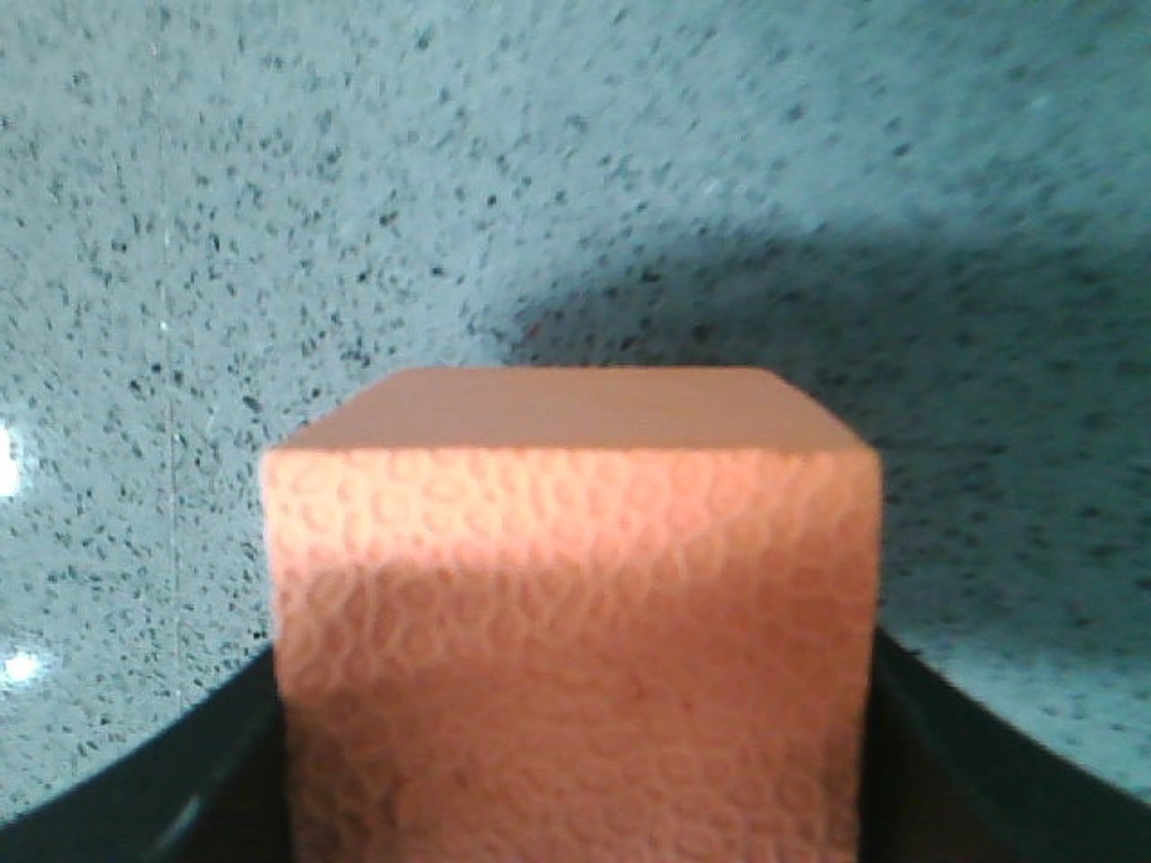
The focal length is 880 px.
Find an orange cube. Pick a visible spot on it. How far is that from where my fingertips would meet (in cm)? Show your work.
Where the fingertips would meet: at (592, 653), depth ≈ 11.7 cm
Orange cube: at (572, 594), depth ≈ 8.5 cm
Ahead = object depth - fingertip depth = 8.5 - 11.7 = -3.2 cm
Right of the fingertips ≈ -0.3 cm
Down from the fingertips ≈ -1.4 cm
Distance = √(ahead² + right² + down²) = √((-3.2)² + (-0.3)² + (-1.4)²) = 3.5 cm
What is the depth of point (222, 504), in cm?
18.8
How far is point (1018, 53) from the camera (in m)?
0.145
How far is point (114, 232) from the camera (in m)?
0.185
